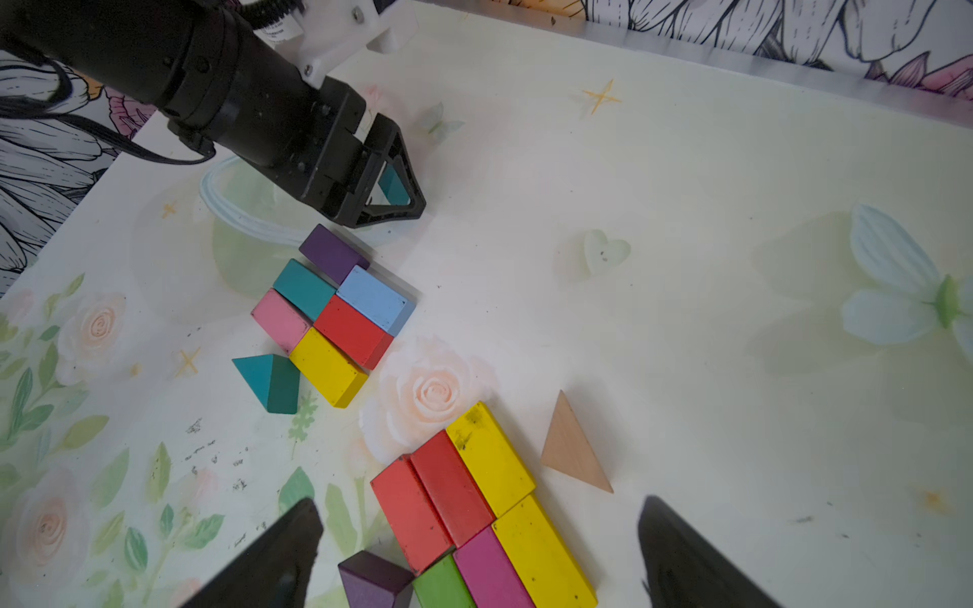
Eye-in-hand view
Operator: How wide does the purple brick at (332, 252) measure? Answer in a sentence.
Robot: The width of the purple brick at (332, 252) is 3.1 cm.
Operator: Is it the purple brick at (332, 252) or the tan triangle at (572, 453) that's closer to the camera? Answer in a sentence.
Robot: For the purple brick at (332, 252) versus the tan triangle at (572, 453), closer to the camera is the tan triangle.
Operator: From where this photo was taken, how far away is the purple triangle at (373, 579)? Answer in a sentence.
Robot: As far as I can tell, the purple triangle at (373, 579) is 19.9 cm from the camera.
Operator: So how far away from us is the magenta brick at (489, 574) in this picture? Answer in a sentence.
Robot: Relative to the camera, the magenta brick at (489, 574) sits at a depth of 19.5 cm.
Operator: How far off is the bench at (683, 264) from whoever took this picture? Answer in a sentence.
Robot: The estimated depth of the bench from the camera is 23.3 cm.
